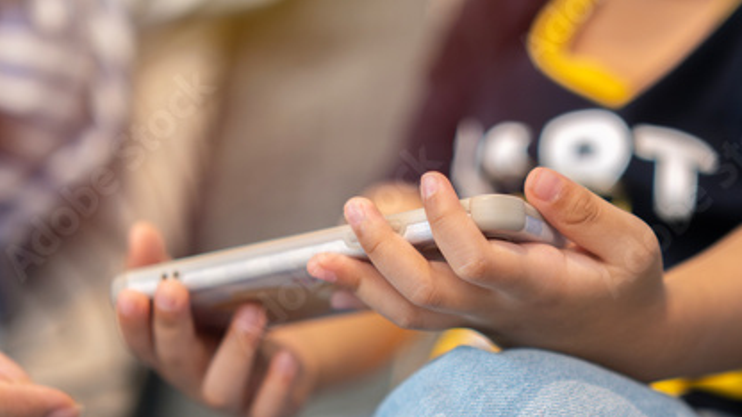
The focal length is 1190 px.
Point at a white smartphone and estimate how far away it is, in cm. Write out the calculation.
Pixel: (295, 252)
Opposite edges: (113, 298), (537, 216)
Size in pixels = sqrt((537 - 113)^2 + (298 - 216)^2) = 432 px
Actual size ≈ 14.5 cm
Distance from the camera = focal length * actual size / size in pixels = 1190 * 14.5 / 432 = 39.9 cm
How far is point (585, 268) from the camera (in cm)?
35.9
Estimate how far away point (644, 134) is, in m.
0.500
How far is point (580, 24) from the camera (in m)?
0.571
